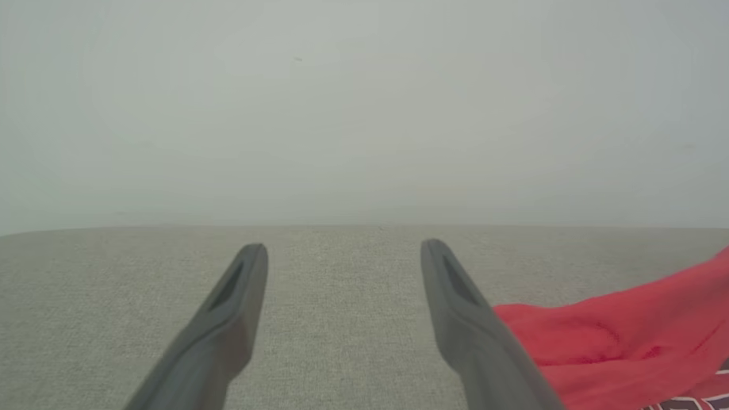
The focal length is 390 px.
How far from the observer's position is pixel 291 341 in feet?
0.903

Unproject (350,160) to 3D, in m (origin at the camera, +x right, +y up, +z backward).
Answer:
(-0.022, 0.065, -0.585)

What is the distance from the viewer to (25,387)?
9.07 inches

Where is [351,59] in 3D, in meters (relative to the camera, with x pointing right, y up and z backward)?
(-0.018, 0.190, -0.523)

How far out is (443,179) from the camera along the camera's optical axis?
61.5cm

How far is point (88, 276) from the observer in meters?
0.335

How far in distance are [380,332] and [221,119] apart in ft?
1.273

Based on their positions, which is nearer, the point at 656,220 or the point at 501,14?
the point at 501,14

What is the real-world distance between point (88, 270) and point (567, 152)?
2.129ft

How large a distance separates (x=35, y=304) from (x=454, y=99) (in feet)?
1.711

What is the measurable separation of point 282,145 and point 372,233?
217mm

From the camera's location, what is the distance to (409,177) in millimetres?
607

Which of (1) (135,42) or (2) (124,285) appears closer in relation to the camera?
(2) (124,285)

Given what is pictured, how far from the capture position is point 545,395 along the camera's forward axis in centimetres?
6.1

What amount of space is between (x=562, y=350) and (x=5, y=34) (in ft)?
2.201

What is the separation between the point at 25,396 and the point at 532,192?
656 millimetres

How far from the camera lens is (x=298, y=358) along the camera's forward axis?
261 millimetres

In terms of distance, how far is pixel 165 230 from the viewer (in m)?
0.425

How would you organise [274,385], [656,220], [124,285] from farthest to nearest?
[656,220] > [124,285] > [274,385]

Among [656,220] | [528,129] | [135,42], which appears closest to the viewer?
[135,42]

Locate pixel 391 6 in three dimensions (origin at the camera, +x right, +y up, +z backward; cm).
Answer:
(3.3, 24.8, -50.1)

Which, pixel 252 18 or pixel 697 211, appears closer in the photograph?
pixel 252 18

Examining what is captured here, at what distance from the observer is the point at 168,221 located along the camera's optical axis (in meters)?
0.596
